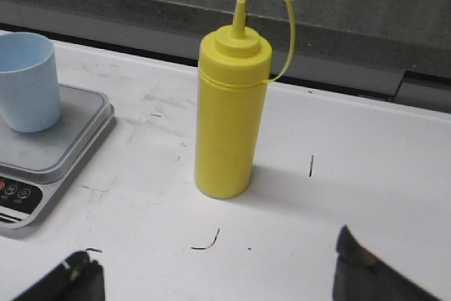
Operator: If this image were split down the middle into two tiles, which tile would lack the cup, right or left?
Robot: right
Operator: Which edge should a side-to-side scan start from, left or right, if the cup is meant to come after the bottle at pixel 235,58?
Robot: right
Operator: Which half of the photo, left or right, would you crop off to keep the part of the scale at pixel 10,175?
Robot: right
